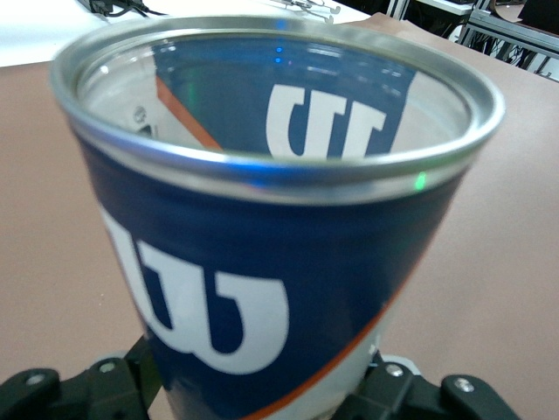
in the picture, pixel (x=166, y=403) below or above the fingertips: Below.
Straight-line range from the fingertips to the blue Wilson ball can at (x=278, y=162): 13 centimetres.
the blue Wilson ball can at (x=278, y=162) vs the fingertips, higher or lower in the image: Higher.
